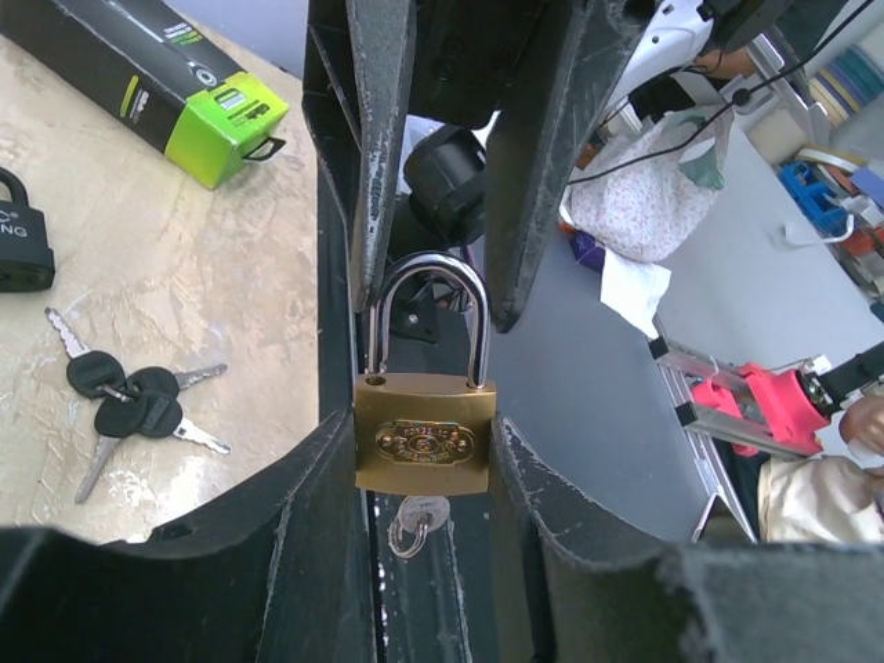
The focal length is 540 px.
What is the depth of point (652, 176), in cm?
80.9
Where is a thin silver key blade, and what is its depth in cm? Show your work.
Location: (75, 346)
Opposite edges: (46, 314), (81, 354)
Size in pixels = sqrt((81 - 46)**2 + (354 - 314)**2) = 53 px
Physical size ~ 3.1 cm
Distance = focal length * physical size / size in pixels = 540 * 3.1 / 53 = 31.6 cm
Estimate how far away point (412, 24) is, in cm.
11.8
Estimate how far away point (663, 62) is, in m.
0.425
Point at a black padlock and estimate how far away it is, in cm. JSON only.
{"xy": [25, 254], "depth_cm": 29.5}
